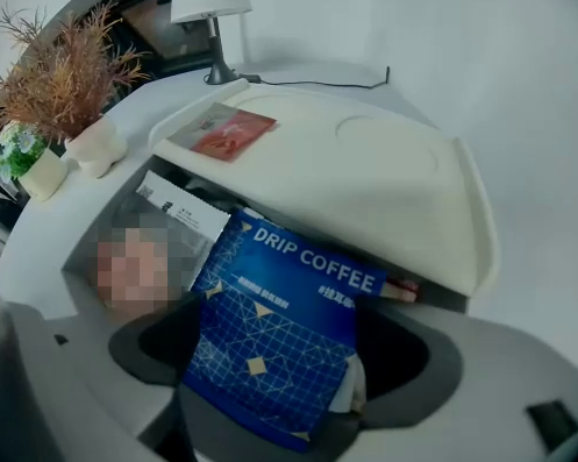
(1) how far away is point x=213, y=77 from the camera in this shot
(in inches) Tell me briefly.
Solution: The depth of point x=213, y=77 is 14.0 in.
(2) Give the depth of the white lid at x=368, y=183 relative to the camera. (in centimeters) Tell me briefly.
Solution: Relative to the camera, the white lid at x=368, y=183 sits at a depth of 9.4 cm.
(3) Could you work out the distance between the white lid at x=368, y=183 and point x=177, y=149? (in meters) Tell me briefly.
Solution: Taking depth into account, the white lid at x=368, y=183 and point x=177, y=149 are 0.133 m apart.
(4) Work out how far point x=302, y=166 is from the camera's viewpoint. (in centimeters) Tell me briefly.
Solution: Point x=302, y=166 is at a depth of 9.9 cm.
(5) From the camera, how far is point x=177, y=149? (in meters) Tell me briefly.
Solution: Along the camera's viewing axis, point x=177, y=149 is 0.106 m out.
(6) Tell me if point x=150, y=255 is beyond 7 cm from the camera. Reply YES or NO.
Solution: YES
